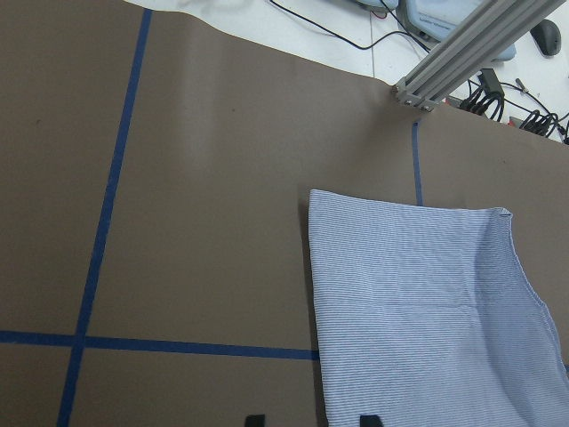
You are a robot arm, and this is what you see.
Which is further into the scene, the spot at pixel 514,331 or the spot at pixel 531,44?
The spot at pixel 531,44.
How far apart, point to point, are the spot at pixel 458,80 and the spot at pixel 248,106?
29.7 centimeters.
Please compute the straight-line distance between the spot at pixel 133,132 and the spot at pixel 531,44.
104.7 centimeters.
